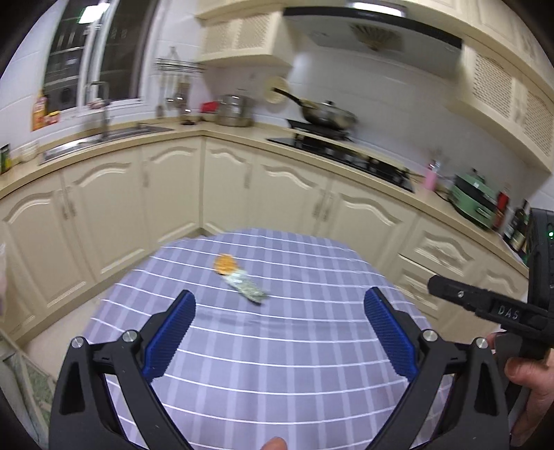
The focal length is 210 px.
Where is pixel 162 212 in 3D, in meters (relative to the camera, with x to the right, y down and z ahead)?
(-0.687, -0.115, 1.132)

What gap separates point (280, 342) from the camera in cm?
25.5

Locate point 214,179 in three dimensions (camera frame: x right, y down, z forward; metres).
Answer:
(-0.390, -0.320, 1.231)

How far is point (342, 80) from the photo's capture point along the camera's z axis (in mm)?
1098

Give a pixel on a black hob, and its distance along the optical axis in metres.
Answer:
[343,152], 0.915 metres

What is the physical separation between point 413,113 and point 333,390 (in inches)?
55.26

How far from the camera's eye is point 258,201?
112.5 cm

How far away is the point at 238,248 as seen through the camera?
0.41 m

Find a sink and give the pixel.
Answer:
(104, 138)

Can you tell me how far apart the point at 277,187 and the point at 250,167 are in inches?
7.35

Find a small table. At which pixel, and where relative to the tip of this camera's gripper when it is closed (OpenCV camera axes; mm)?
[277,346], offset (-1, 115, 119)

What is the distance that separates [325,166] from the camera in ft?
2.82

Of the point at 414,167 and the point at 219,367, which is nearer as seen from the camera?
the point at 219,367

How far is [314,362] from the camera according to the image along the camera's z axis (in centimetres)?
23.5

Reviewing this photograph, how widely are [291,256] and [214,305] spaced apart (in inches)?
7.13

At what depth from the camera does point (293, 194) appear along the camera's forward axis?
99.8cm

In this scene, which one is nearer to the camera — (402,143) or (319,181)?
(319,181)

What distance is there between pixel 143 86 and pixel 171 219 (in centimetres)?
105.2

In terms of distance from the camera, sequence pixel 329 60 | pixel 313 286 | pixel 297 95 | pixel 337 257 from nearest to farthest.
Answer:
pixel 313 286
pixel 337 257
pixel 329 60
pixel 297 95

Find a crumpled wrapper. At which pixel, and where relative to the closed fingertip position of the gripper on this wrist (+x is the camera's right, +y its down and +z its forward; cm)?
[239,280], offset (-6.2, 4.4, 20.1)

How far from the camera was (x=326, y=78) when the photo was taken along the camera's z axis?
114.1cm
